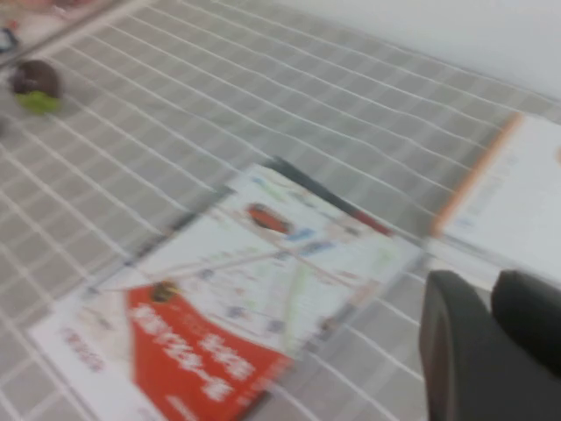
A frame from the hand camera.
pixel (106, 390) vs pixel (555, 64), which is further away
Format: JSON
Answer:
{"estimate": "pixel (555, 64)"}
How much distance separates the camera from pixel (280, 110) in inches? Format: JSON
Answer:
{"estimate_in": 26.5}
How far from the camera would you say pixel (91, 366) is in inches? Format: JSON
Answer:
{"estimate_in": 17.8}
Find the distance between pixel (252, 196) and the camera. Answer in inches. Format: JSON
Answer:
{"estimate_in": 21.5}
